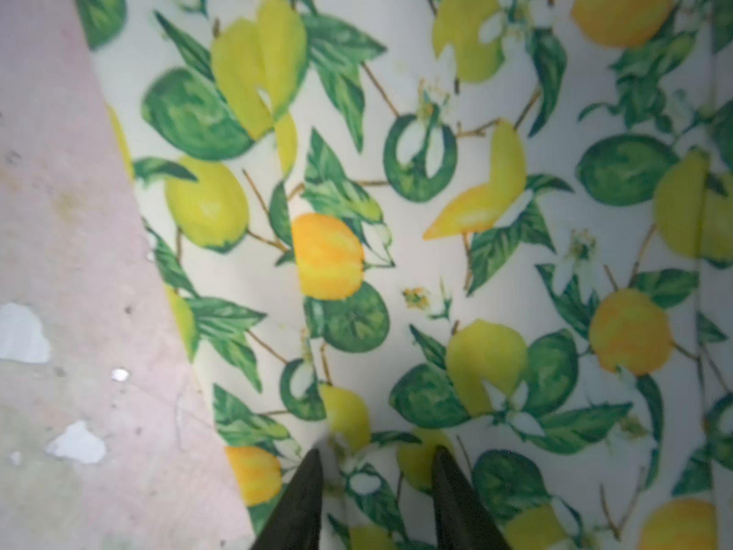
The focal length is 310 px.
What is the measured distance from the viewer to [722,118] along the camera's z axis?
87 mm

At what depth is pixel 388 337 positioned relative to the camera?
93 millimetres

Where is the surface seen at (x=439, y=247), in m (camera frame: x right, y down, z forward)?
(0.021, -0.007, 0.091)

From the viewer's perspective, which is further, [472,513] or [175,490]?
[175,490]

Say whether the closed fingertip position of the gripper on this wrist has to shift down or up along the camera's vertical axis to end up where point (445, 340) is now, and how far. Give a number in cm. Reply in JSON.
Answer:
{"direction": "up", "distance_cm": 3.5}

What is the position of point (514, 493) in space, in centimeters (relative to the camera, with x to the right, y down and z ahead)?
(4.7, 6.5, 9.5)

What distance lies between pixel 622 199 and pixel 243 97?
0.365 feet

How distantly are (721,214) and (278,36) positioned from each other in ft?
0.44

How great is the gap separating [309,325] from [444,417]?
49 millimetres

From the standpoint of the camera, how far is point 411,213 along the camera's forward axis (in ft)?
0.29

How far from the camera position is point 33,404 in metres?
0.10

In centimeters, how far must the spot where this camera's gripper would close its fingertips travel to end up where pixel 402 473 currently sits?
1.2

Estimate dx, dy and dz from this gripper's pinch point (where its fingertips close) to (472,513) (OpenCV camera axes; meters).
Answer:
(0.023, -0.003, -0.024)

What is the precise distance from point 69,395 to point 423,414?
0.355 feet

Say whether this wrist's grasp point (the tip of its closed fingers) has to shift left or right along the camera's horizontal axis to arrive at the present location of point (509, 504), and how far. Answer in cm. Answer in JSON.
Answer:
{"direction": "right", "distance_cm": 4.4}

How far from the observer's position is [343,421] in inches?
3.72

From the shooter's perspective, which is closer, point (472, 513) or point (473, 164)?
point (472, 513)

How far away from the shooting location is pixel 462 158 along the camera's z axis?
89 millimetres

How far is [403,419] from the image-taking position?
0.09 meters

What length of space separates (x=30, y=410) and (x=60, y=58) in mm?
95

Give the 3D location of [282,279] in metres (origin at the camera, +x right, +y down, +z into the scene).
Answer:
(-0.024, 0.002, 0.092)

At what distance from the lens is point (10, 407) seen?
95 millimetres

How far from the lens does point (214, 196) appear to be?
9.1 cm

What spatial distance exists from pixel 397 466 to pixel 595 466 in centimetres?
6.3

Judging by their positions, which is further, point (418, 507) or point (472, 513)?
point (418, 507)
